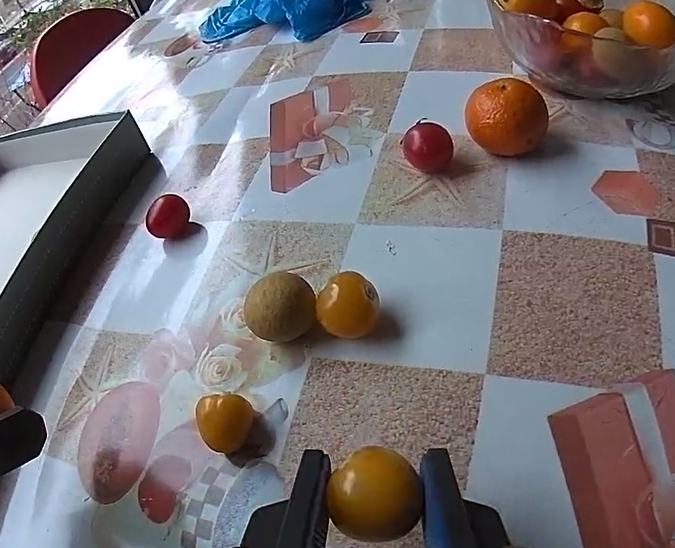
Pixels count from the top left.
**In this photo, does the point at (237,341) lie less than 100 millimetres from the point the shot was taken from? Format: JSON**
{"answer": false}

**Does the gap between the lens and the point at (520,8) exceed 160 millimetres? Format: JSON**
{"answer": true}

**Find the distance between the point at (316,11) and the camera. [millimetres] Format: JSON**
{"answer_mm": 350}

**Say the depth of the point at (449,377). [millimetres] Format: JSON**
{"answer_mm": 161}

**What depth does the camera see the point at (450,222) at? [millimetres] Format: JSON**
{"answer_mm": 204}

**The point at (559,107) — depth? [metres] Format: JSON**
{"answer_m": 0.238}

